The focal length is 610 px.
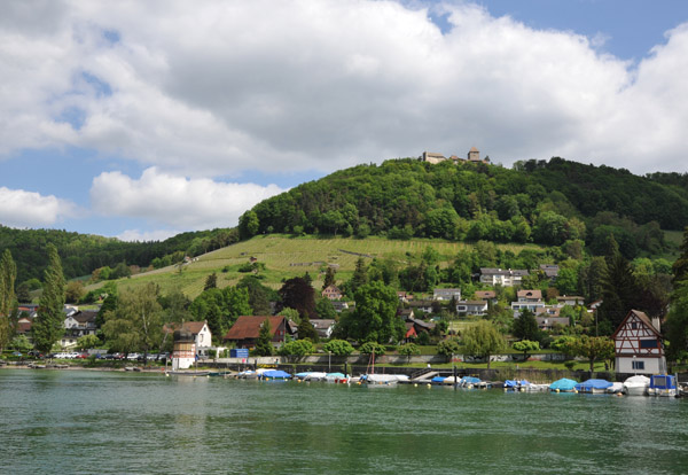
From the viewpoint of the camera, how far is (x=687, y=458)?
1201 inches

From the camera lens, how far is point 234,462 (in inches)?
1116

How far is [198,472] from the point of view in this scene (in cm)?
2644

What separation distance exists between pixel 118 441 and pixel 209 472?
9.71 m

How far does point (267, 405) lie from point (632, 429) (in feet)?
92.6

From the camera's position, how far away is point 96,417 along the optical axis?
43.1 metres

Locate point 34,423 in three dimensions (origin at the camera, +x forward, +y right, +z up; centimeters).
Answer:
(3916, -1979, -1193)

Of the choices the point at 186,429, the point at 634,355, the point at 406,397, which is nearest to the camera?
the point at 186,429

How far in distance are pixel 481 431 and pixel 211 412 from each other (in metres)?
20.7

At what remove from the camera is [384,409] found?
1975 inches

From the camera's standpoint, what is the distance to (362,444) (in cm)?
3359

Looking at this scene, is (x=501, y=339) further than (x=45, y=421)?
Yes

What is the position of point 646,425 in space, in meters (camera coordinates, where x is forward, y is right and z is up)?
(41.75, 20.63, -12.80)

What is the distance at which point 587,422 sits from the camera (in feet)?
141

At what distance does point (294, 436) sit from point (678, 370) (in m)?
53.3

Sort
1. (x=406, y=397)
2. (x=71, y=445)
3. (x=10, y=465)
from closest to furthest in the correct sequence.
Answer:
(x=10, y=465) → (x=71, y=445) → (x=406, y=397)

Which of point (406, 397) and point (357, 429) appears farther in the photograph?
point (406, 397)

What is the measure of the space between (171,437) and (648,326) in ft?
187

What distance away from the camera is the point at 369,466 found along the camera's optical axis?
27.9 metres

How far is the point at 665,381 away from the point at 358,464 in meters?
48.8

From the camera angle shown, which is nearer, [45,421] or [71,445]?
[71,445]

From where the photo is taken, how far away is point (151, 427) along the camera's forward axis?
128 feet

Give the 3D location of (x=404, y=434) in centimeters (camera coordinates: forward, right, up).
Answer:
(3728, 367, -1199)
